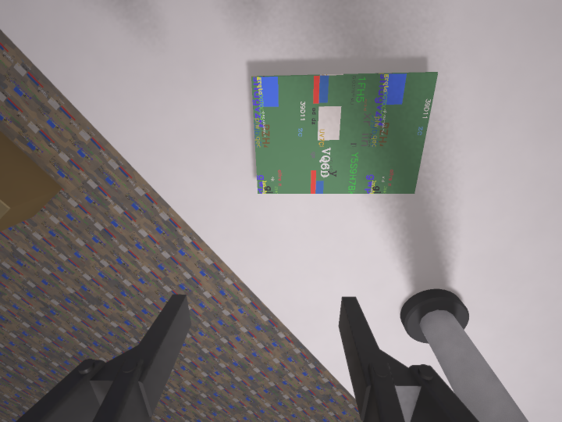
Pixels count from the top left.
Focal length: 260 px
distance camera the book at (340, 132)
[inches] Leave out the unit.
11.0
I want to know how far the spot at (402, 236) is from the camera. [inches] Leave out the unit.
13.8
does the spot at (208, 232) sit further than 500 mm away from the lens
No.
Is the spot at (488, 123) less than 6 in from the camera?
No.
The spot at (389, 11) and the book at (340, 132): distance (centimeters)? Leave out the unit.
12.0
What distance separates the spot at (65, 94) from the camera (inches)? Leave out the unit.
11.8
